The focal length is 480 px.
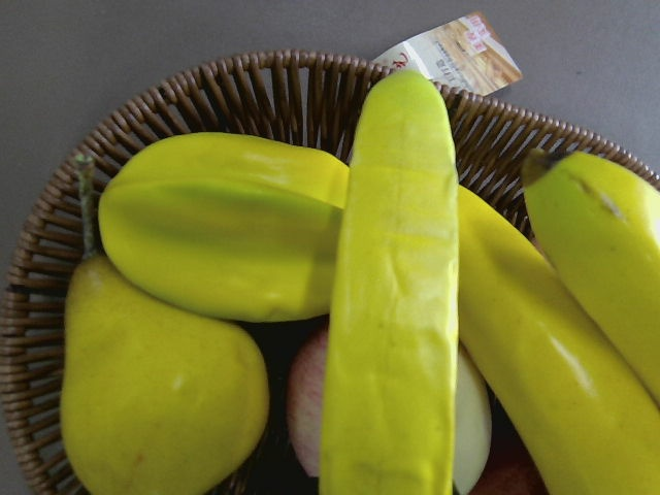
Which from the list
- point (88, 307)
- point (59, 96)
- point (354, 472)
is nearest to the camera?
point (354, 472)

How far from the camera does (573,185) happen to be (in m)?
0.136

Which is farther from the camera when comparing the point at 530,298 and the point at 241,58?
the point at 241,58

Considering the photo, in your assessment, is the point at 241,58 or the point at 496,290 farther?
the point at 241,58

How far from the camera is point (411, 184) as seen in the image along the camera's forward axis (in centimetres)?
10.1

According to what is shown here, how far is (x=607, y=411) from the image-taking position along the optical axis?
13.6 cm

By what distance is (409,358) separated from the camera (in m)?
0.087

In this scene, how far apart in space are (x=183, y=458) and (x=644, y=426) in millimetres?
135

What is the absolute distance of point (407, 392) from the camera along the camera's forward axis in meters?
0.085

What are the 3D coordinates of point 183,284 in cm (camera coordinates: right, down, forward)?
(-5.0, 1.3, 16.0)

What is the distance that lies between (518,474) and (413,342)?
0.113m

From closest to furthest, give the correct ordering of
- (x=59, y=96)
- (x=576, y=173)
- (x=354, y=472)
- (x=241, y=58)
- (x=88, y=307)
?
(x=354, y=472), (x=576, y=173), (x=88, y=307), (x=241, y=58), (x=59, y=96)

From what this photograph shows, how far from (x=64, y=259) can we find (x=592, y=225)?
0.184m

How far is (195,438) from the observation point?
147 millimetres

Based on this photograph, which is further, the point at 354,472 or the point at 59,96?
the point at 59,96

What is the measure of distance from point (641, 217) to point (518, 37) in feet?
0.508

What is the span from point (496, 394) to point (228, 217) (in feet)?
0.356

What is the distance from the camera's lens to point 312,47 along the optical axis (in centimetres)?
23.2

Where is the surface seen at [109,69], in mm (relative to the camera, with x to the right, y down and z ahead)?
(-102, -81, 220)

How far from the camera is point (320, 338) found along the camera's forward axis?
16.0 cm

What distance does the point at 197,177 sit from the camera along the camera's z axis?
0.160m

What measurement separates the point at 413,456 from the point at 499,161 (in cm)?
16.5

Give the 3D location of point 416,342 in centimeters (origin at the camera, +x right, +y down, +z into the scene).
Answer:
(1.6, 1.8, 8.8)
